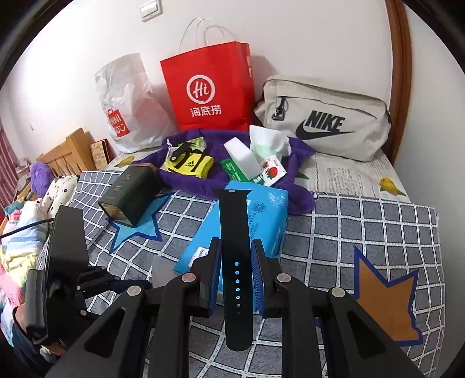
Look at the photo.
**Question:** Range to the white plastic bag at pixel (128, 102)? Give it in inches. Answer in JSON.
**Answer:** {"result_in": 15.2}

